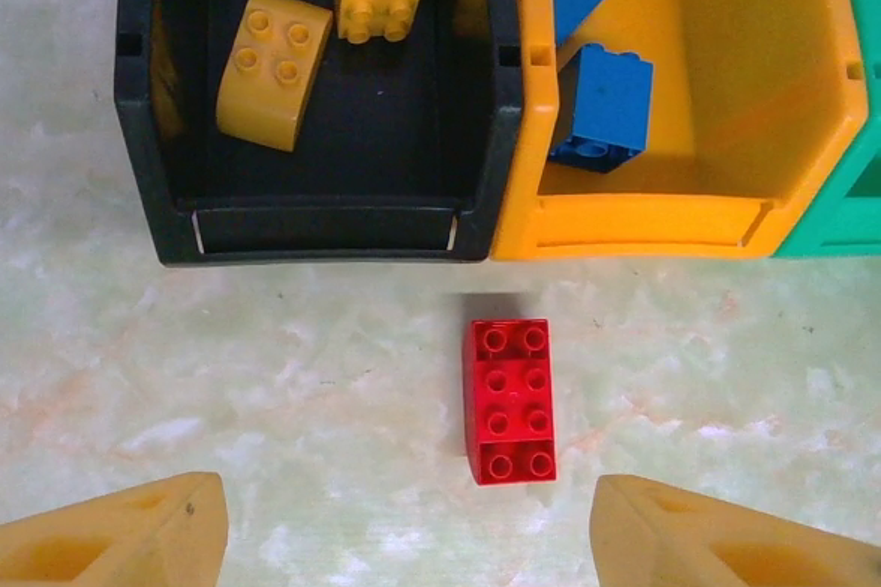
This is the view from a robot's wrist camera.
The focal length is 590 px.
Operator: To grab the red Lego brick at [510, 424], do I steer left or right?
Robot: right
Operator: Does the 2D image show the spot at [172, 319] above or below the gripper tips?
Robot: above
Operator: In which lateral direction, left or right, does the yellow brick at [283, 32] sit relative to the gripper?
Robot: left
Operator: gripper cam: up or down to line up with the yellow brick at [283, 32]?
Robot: up
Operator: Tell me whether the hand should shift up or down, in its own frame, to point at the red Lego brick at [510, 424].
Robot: down
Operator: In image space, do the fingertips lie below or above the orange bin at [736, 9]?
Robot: below
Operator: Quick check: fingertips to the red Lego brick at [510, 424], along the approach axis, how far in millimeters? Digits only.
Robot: 102
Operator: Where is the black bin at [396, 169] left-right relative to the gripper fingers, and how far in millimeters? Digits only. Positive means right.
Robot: -7
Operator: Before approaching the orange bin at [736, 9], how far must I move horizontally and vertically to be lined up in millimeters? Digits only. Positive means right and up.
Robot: (136, 53)
